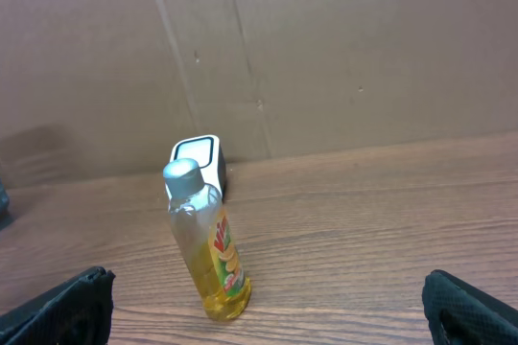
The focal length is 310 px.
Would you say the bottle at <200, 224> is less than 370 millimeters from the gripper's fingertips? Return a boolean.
true
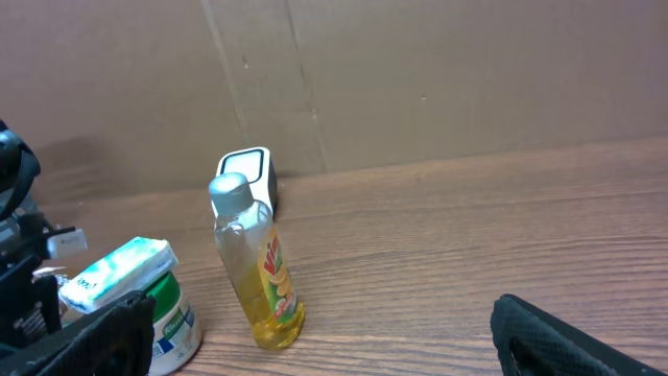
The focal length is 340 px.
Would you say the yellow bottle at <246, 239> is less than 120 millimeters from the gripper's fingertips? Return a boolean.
false
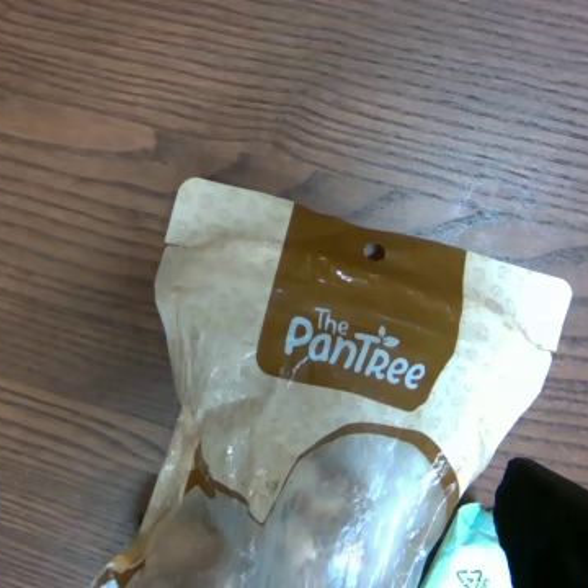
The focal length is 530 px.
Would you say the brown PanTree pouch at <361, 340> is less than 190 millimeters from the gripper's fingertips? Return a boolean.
true
